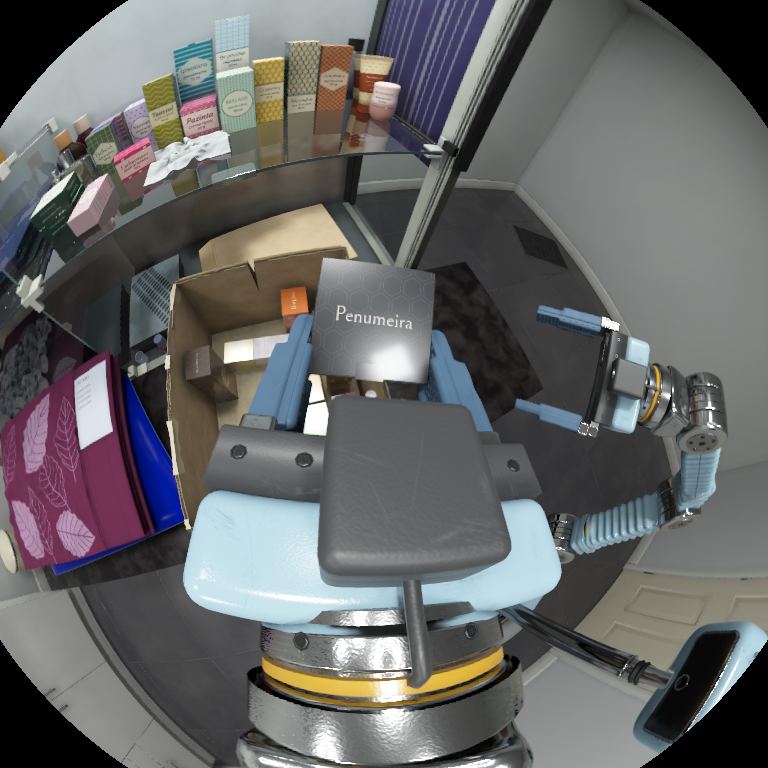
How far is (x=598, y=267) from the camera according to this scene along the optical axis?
1.816 metres

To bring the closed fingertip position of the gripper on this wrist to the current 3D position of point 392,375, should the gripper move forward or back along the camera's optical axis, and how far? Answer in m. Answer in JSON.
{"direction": "back", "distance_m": 0.020}

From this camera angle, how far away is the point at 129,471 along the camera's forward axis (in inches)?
12.73

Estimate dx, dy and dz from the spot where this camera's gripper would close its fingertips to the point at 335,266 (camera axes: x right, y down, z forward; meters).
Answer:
(-0.016, -0.035, -0.026)

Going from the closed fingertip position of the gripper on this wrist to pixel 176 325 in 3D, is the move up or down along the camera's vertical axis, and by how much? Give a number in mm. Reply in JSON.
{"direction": "up", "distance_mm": 64}

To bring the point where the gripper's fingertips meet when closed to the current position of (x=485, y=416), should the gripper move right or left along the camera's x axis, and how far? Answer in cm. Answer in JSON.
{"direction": "right", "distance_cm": 4.9}

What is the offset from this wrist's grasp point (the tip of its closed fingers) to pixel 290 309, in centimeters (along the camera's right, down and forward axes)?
(-14.9, -10.2, 28.5)

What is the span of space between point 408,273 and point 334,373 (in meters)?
0.064

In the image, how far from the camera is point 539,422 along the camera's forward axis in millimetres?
1386

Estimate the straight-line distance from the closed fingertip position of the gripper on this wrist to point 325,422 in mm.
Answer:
240

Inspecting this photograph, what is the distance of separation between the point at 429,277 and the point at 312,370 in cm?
7.7

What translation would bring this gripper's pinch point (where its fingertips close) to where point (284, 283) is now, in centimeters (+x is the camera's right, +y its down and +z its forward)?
(-16.3, -15.0, 28.3)

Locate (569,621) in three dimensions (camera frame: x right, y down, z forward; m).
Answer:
(1.191, 1.524, 1.026)

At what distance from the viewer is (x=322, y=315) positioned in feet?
0.426

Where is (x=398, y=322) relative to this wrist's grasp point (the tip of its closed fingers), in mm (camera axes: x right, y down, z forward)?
(16, -7, -20)

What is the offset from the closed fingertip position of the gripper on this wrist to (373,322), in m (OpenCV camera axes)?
(0.004, -0.006, -0.022)

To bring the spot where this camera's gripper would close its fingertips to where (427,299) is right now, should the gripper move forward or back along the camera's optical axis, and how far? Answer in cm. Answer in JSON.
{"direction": "back", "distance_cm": 1.9}

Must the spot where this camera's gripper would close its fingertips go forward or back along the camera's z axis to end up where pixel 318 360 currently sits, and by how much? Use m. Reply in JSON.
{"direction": "back", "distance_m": 0.026}

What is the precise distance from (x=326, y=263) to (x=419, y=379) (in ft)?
0.247

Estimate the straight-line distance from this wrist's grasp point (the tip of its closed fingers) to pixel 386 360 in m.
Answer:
0.026
